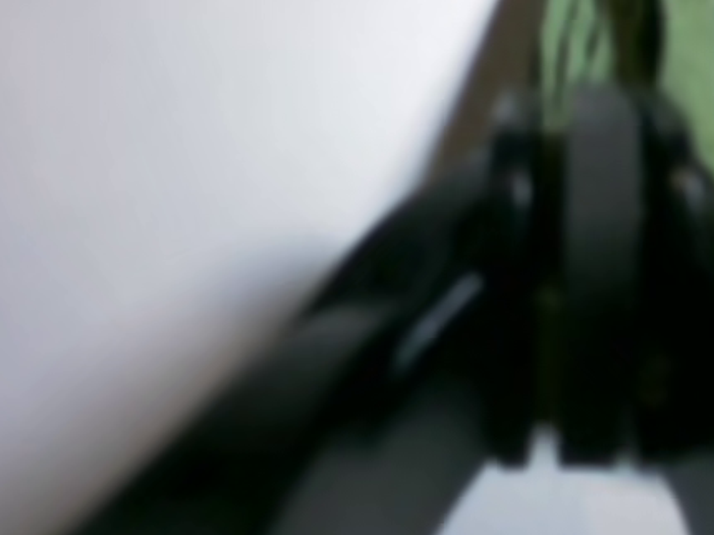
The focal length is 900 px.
Q1. Say the depth of the spot at x=459, y=96.
A1. 0.151 m

Q2. Of the spot at x=456, y=289 and the spot at x=65, y=52, is the latter farther from the camera?
A2. yes

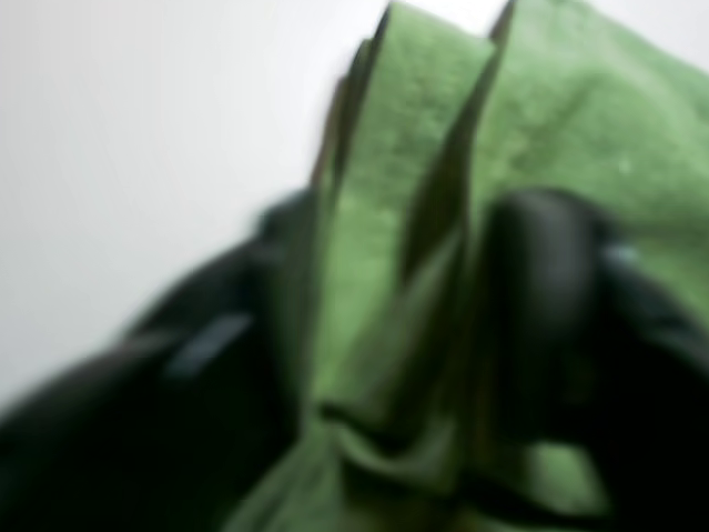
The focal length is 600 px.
Q3. Say the depth of the spot at x=115, y=30.
A3. 0.117 m

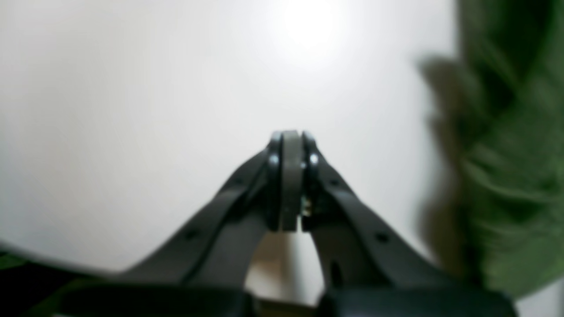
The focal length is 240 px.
Q4. Say the depth of the spot at x=36, y=257.
A4. 0.146 m

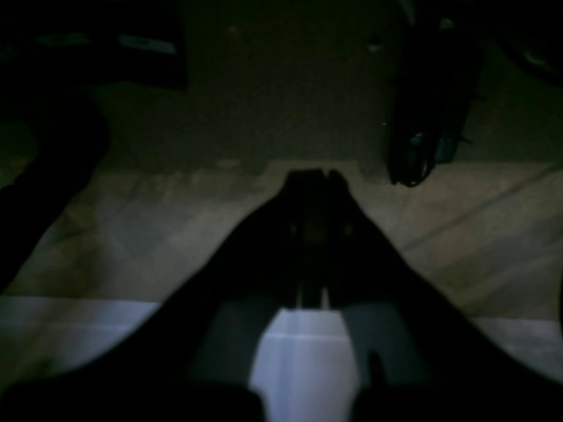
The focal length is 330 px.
Q5. Say the depth of the spot at x=246, y=75.
A5. 0.615 m

